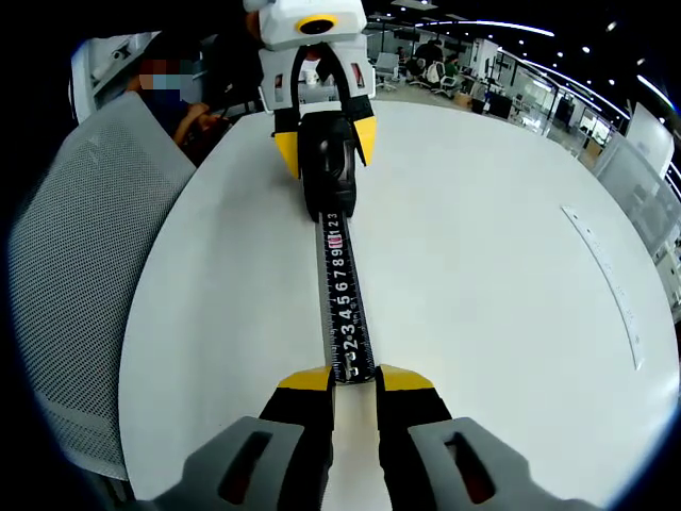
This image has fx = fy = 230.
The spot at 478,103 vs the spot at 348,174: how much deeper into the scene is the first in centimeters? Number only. 278.7
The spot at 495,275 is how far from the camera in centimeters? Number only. 16.6
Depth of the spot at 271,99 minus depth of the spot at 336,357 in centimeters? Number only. 3.3
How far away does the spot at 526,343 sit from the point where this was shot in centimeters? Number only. 12.8
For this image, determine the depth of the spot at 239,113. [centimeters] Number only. 79.4
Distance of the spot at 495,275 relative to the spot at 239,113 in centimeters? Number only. 113.0
